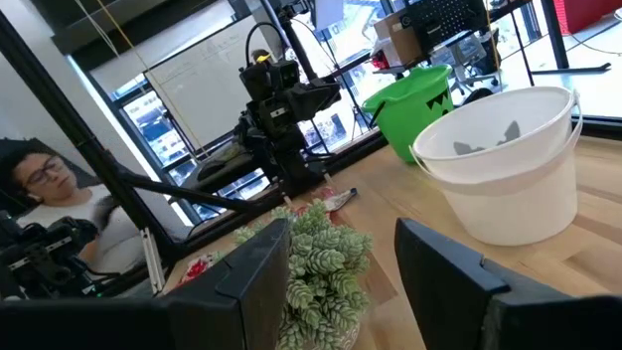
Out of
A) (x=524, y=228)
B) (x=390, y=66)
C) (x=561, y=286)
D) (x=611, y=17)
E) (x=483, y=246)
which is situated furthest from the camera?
(x=611, y=17)

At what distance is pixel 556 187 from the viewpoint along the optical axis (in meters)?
0.282

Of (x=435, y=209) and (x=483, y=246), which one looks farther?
(x=435, y=209)

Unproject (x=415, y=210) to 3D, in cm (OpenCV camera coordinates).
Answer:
(15.0, 5.0, 45.9)

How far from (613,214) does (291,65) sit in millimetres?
505

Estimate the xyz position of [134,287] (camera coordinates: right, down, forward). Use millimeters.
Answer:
(-429, 275, 787)

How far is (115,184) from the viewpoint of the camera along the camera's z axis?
697mm

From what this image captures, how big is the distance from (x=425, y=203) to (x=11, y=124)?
3.816 m

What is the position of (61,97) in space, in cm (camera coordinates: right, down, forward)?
(-48.9, -15.1, 63.5)

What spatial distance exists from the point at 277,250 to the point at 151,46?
3970 millimetres

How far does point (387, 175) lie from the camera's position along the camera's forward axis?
61.5 cm

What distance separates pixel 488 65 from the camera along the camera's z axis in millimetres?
3212

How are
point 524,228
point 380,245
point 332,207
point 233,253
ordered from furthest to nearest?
point 332,207, point 380,245, point 524,228, point 233,253

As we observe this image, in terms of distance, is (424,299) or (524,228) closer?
(424,299)

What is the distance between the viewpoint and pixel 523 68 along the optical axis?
3.121m

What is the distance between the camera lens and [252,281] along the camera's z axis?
65 millimetres

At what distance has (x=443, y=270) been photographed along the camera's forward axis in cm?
7.4

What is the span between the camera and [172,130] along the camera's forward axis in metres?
3.485

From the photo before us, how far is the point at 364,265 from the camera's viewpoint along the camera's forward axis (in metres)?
0.290

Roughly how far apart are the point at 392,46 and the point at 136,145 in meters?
2.811

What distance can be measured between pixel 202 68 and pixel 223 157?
2.129m

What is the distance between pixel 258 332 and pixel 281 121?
0.521 meters

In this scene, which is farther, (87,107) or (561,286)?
(87,107)
